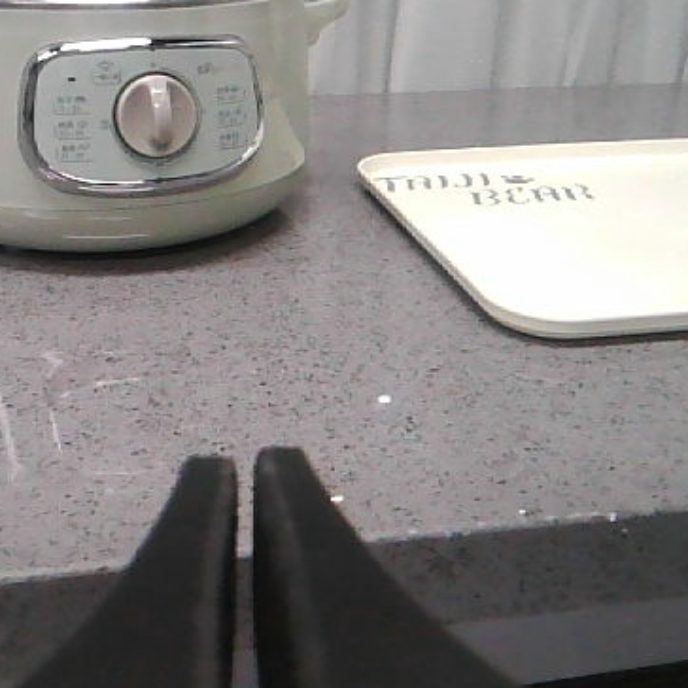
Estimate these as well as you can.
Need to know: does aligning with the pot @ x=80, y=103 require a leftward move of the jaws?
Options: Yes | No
Yes
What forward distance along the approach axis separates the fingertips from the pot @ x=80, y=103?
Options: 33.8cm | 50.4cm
33.8cm
